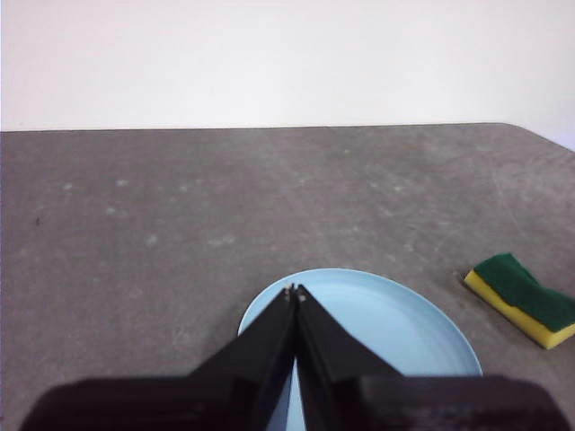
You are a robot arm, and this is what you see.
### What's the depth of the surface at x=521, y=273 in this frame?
Depth: 0.424 metres.

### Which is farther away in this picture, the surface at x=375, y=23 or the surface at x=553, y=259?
The surface at x=375, y=23 is the more distant one.

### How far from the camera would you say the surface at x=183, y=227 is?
Roughly 0.493 metres.

